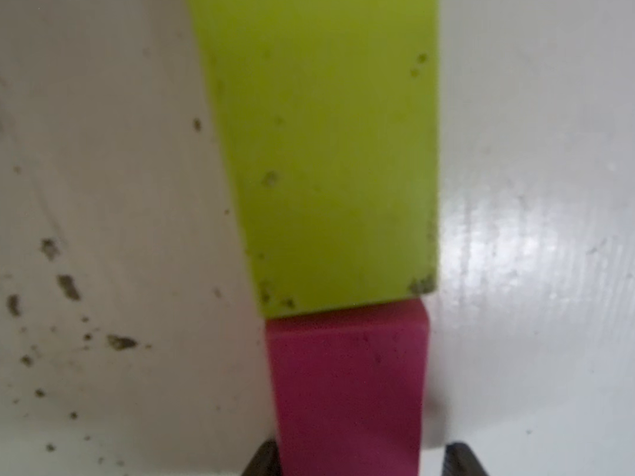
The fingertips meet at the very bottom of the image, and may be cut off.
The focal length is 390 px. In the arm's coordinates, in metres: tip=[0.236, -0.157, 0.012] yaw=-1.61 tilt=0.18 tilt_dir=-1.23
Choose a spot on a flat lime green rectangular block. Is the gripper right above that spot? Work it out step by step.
Flat lime green rectangular block: at (317, 101)
Spot straight below the gripper: (367, 461)
Error right in the picture ≈ -0.009 m
Error up in the picture ≈ 0.080 m
Picture right, in the arm's axes = (cos(yaw), sin(yaw)) = (cos(-1.61), sin(-1.61)) = (-0.039, -0.999)
Picture up, in the arm's axes = (-sin(yaw), cos(yaw)) = (0.999, -0.039)
Move = error right · picture right + error up · picture up = -0.009 · (-0.039, -0.999) + 0.080 · (0.999, -0.039) = (0.080, 0.006) m
Goal = tip + move = (0.236, -0.157) + (0.080, 0.006) = (0.316, -0.151) m
Distance to move = √(0.080² + 0.006²) = 0.080 m
Lined up (within 0.02 m)? 0.080 ≥ 0.02, so no
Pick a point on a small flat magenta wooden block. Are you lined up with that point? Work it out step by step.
Small flat magenta wooden block: at (348, 407)
Spot straight below the gripper: (367, 461)
Error right in the picture ≈ -0.006 m
Error up in the picture ≈ 0.029 m
Picture right, in the arm's axes = (cos(yaw), sin(yaw)) = (cos(-1.61), sin(-1.61)) = (-0.039, -0.999)
Picture up, in the arm's axes = (-sin(yaw), cos(yaw)) = (0.999, -0.039)
Move = error right · picture right + error up · picture up = -0.006 · (-0.039, -0.999) + 0.029 · (0.999, -0.039) = (0.029, 0.005) m
Goal = tip + move = (0.236, -0.157) + (0.029, 0.005) = (0.265, -0.152) m
Distance to move = √(0.029² + 0.005²) = 0.029 m
Lined up (within 0.02 m)? 0.029 ≥ 0.02, so no
